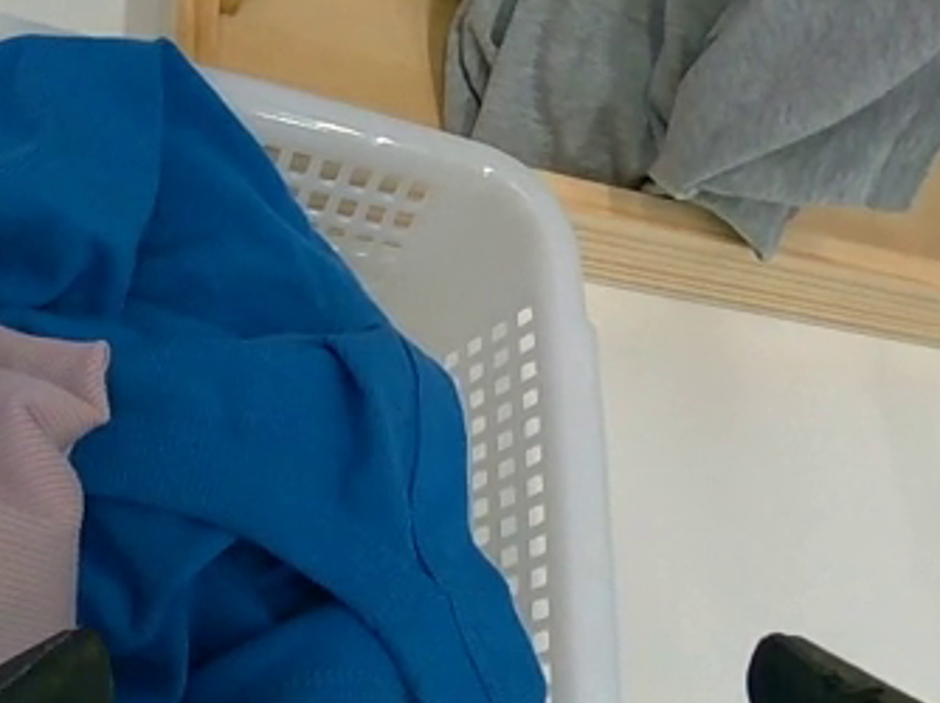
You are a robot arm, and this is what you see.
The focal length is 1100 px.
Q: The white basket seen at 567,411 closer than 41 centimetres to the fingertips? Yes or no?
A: yes
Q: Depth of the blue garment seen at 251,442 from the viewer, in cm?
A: 28.0 centimetres from the camera.
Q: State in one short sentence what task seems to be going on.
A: The gripper seems to be sorting or moving laundry.
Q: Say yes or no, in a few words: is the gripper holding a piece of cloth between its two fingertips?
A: No, the fingertips are apart.
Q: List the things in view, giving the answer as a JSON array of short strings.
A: ["blue cloth", "pink ribbed cloth", "white plastic basket", "grey cloth", "light wooden box or frame", "white surface", "dark gripper tips"]
